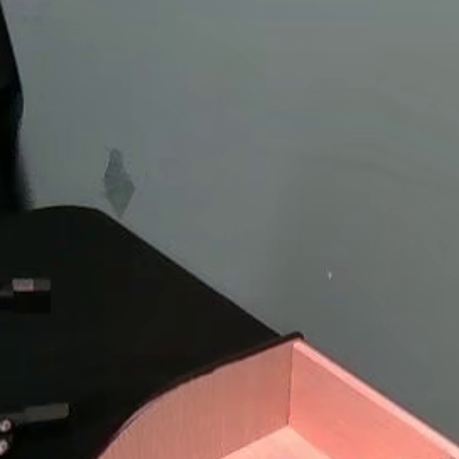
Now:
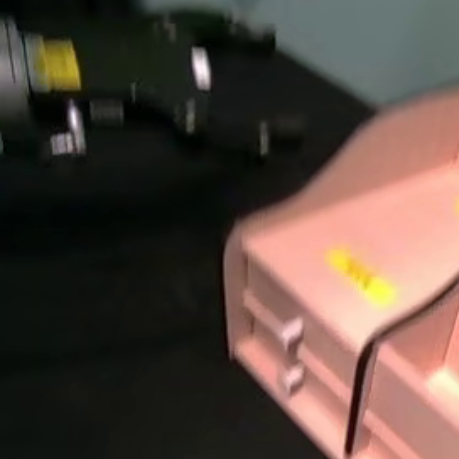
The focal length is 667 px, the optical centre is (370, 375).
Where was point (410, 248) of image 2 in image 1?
out of view
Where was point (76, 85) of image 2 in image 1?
out of view
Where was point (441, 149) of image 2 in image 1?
[264, 414]
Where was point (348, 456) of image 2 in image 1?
out of view
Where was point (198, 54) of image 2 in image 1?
out of view
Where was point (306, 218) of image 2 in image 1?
out of view
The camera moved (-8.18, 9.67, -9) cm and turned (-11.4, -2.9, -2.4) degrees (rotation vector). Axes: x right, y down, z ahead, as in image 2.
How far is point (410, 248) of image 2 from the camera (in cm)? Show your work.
Match in image 1: out of view, so can't triangulate
Estimated depth: about 37.7 cm
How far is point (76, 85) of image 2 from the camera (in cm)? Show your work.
Match in image 1: out of view, so can't triangulate
Estimated depth: about 35.2 cm
